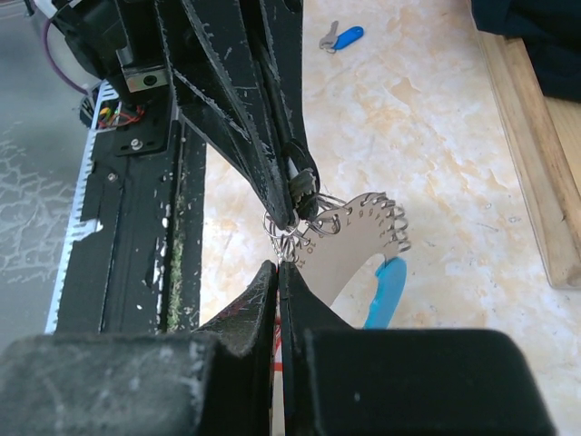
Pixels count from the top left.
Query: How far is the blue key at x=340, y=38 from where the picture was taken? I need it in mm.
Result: About 463 mm from the camera.
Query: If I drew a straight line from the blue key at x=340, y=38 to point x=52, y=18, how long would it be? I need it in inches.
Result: They're about 12.8 in apart.
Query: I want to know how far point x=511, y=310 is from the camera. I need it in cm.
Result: Point x=511, y=310 sits about 30.1 cm away.
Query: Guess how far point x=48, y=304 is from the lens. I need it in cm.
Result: Looks like 37.9 cm.
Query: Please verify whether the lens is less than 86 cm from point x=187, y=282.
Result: yes
